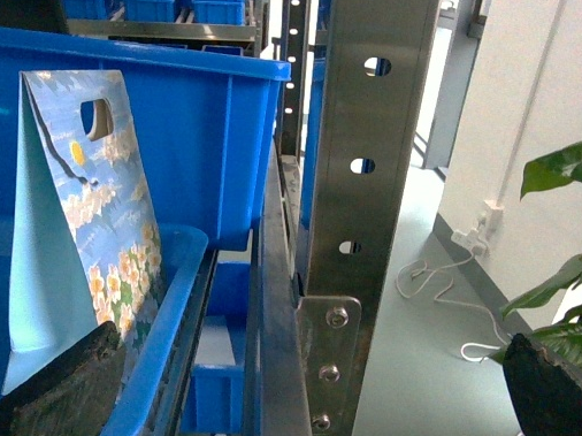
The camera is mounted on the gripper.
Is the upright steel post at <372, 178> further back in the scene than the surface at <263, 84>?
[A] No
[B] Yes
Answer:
A
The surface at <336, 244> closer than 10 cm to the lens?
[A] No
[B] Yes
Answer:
A
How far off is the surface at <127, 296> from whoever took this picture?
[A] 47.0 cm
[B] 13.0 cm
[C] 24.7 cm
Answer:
C
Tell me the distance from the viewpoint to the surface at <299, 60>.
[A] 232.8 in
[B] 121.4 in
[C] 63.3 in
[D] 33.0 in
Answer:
D
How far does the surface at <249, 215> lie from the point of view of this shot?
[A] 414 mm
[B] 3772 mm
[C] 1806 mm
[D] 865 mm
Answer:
A
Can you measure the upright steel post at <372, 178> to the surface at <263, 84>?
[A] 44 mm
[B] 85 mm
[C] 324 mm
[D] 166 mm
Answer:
D
